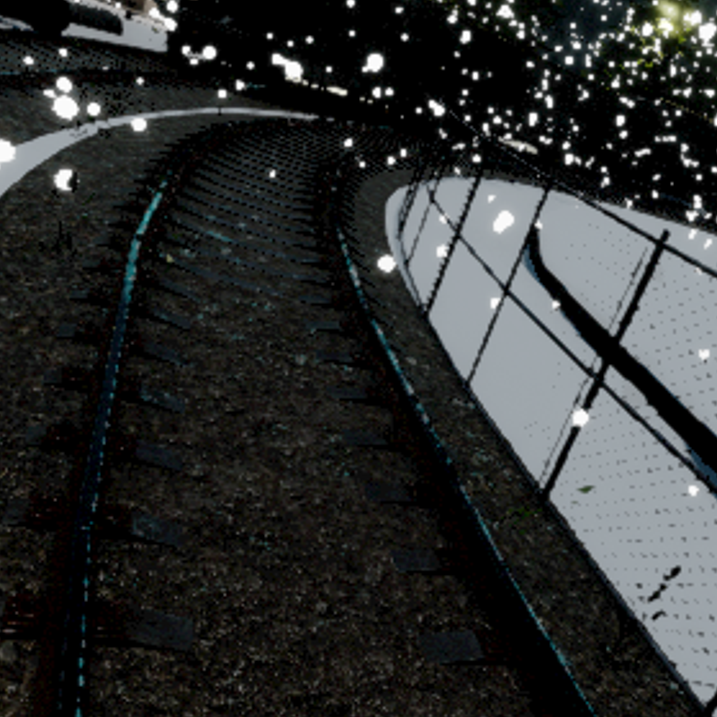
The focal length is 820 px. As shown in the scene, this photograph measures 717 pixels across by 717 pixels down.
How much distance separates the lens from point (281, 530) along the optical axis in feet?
14.6

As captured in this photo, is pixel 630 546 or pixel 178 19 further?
pixel 178 19

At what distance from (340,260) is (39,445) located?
5.48m

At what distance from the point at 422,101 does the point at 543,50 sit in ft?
77.0

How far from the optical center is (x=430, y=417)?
6.45 meters

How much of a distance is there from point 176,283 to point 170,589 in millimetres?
3980

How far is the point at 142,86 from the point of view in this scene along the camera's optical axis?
1730 centimetres

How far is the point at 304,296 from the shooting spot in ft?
26.9

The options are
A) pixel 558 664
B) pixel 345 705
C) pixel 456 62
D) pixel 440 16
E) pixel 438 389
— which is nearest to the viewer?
pixel 345 705

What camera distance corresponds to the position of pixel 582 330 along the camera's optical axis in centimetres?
1161

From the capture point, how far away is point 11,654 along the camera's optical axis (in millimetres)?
3196

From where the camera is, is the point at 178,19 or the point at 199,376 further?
the point at 178,19

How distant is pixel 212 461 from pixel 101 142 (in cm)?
827

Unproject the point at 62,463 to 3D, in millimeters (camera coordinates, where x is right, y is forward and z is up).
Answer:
(-1473, 4396, -533)

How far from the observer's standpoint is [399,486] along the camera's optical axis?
5.21 m

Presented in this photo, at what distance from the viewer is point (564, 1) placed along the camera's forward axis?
4970cm

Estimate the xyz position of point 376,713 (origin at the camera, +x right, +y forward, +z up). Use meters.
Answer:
(0.09, 3.46, -1.48)

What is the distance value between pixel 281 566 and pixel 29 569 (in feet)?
3.75

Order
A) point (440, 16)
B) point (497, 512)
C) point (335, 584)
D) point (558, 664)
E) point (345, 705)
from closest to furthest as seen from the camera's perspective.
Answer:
1. point (345, 705)
2. point (558, 664)
3. point (335, 584)
4. point (497, 512)
5. point (440, 16)

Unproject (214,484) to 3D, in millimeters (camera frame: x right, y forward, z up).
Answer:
(-768, 4682, -694)

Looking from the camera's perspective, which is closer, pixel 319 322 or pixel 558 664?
pixel 558 664

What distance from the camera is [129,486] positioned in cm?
440

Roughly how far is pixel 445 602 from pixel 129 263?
391cm
